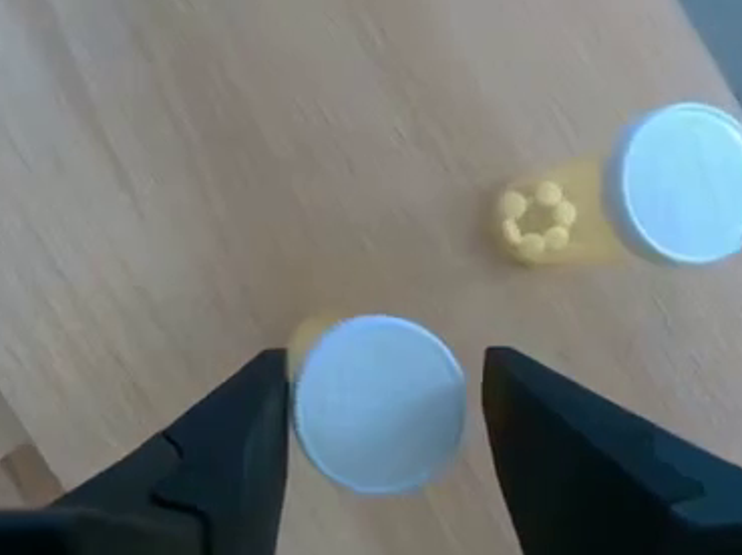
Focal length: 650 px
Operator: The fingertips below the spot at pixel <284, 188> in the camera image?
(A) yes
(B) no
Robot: (A) yes
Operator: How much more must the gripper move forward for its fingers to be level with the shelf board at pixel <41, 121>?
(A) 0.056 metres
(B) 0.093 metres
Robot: (A) 0.056 metres
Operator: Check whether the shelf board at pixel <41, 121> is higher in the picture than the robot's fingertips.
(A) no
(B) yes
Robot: (B) yes
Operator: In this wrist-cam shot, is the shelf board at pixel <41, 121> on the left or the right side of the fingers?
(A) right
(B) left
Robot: (B) left
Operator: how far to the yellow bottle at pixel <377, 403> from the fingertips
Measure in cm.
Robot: 1.5 centimetres
